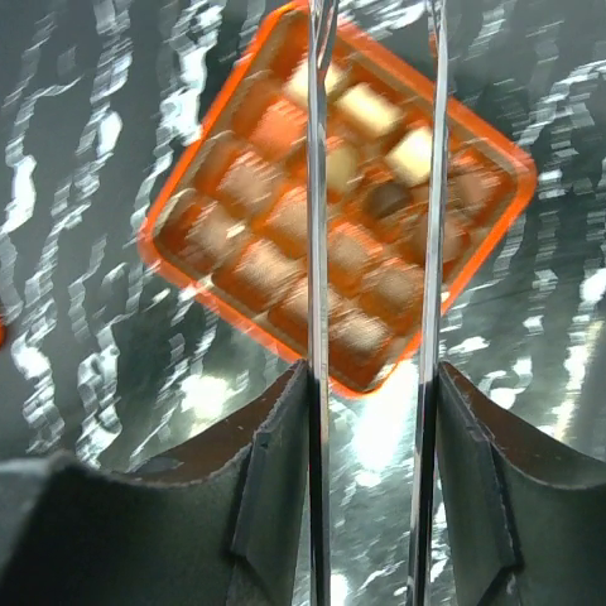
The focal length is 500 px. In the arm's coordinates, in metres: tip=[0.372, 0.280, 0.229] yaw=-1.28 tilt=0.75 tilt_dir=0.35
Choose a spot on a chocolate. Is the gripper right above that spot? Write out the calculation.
Chocolate: pixel (371, 112)
Spot straight below the gripper: (392, 300)
Gap right in the image ≈ -0.013 m
Gap up in the image ≈ 0.125 m
Image right, in the arm's axes = (cos(yaw), sin(yaw)) = (cos(-1.28), sin(-1.28)) = (0.287, -0.958)
Image up, in the arm's axes = (-sin(yaw), cos(yaw)) = (0.958, 0.287)
Move = gap right × image right + gap up × image up = -0.013 × (0.287, -0.958) + 0.125 × (0.958, 0.287) = (0.116, 0.048) m
New position = tip + move = (0.372, 0.280) + (0.116, 0.048) = (0.488, 0.328) m
Distance to move = √(0.116² + 0.048²) = 0.126 m
Lined up (within 0.02 m)? 0.126 ≥ 0.02, so no
